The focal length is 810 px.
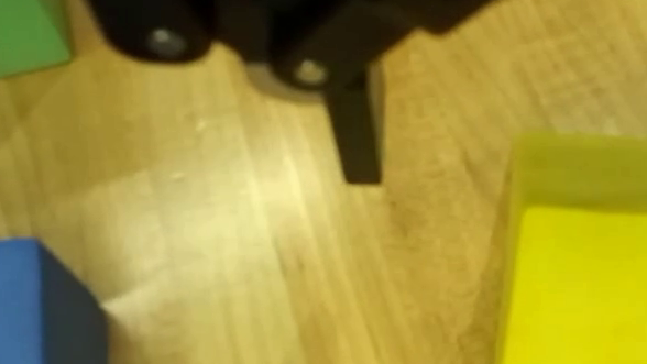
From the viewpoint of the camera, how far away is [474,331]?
19.6cm

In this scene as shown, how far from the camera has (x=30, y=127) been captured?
234 mm

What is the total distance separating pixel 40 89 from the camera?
239 millimetres

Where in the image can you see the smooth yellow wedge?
(602,361)

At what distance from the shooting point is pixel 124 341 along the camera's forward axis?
204 millimetres

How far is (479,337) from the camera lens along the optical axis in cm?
19.5
